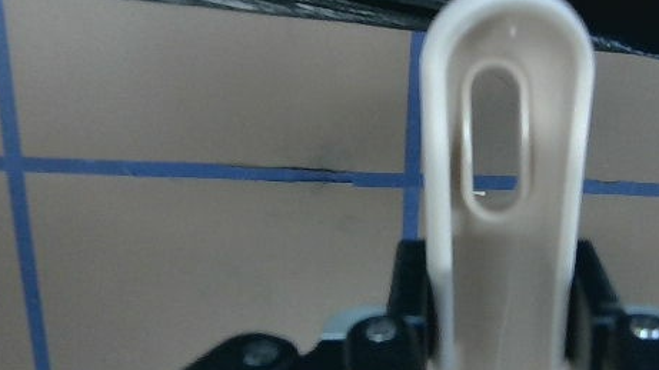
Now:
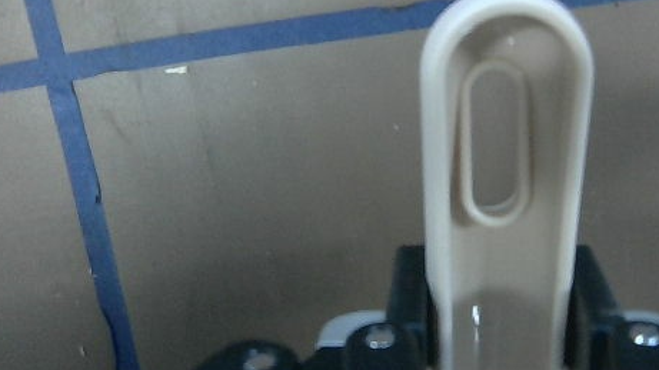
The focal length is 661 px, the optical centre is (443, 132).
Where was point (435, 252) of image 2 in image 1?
moved
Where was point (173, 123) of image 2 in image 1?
hidden
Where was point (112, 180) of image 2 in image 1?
hidden
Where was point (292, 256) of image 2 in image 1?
hidden
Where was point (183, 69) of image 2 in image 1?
hidden
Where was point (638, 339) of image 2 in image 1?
on the gripper
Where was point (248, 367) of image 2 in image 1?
on the gripper
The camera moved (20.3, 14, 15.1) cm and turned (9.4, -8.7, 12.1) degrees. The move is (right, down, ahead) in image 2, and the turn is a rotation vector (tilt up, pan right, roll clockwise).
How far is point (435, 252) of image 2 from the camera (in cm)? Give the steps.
Match in image 1: it moved, so can't triangulate
Depth ≈ 13.7 cm
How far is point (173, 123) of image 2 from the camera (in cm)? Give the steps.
Match in image 1: hidden, so can't triangulate
Depth ≈ 24.7 cm
